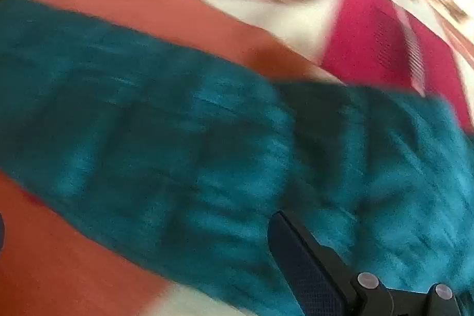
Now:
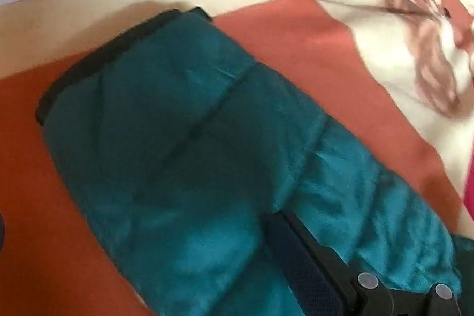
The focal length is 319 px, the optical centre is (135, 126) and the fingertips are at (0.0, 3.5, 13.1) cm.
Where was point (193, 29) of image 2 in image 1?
[14, 8]
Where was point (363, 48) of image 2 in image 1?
out of view
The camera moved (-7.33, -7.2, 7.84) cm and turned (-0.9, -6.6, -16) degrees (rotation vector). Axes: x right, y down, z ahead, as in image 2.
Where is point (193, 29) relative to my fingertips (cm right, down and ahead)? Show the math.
In image 1: (14, 8)
Lens distortion: too large to triangulate
Depth ~ 15.5 cm
Right of the camera ~ 2.9 cm
Down from the camera ~ -4.9 cm
Offset = (right, down, depth) - fingertips = (2.9, -4.9, 15.5) - (0.0, 3.5, 13.1) = (2.9, -8.4, 2.4) cm
Would closing now pinch that exact spot? no
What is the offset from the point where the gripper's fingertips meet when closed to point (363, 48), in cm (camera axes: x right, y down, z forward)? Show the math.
In image 1: out of view, so can't triangulate
Depth ~ 21.3 cm
Right of the camera ~ 19.3 cm
Down from the camera ~ -6.6 cm
Offset = (right, down, depth) - fingertips = (19.3, -6.6, 21.3) - (0.0, 3.5, 13.1) = (19.3, -10.1, 8.2) cm
Would closing now pinch that exact spot? no
